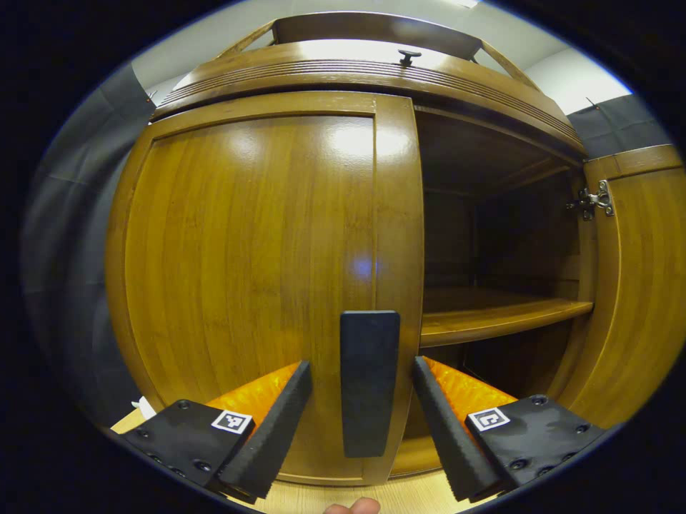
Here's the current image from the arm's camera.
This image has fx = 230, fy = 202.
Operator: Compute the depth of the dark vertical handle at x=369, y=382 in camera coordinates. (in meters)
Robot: The dark vertical handle at x=369, y=382 sits about 0.119 m away.
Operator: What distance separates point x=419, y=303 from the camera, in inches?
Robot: 5.4 in.
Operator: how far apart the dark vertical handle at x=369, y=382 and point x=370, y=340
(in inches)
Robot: 1.3 in or so.
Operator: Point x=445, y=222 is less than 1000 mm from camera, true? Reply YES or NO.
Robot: YES
